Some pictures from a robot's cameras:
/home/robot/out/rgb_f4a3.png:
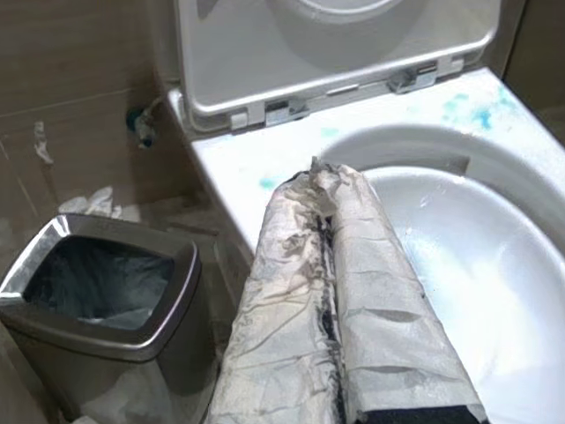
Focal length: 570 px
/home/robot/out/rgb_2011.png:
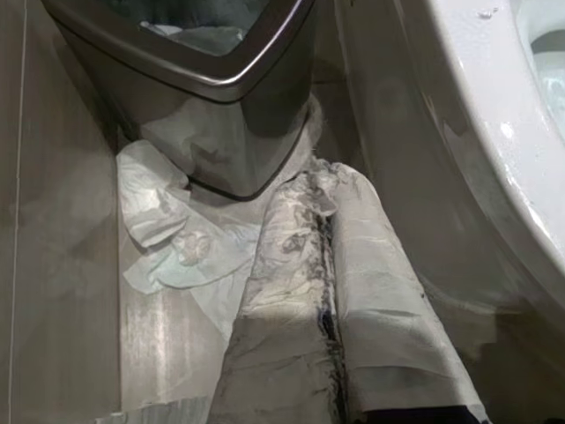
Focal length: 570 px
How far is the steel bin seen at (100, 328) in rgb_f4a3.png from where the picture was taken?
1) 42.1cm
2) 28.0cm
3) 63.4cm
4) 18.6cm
3
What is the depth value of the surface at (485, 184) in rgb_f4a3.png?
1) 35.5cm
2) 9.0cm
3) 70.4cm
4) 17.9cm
3
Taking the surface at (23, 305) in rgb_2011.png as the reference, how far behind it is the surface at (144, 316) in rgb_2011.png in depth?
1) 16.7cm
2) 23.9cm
2
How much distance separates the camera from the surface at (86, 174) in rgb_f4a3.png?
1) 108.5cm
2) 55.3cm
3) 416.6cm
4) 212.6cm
1
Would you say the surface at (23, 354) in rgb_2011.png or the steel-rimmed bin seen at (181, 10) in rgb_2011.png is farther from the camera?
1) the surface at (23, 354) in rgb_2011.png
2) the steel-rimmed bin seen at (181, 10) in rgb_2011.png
2
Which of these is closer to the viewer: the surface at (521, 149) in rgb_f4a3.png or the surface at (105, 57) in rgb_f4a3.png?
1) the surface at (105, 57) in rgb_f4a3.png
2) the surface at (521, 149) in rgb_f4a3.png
2
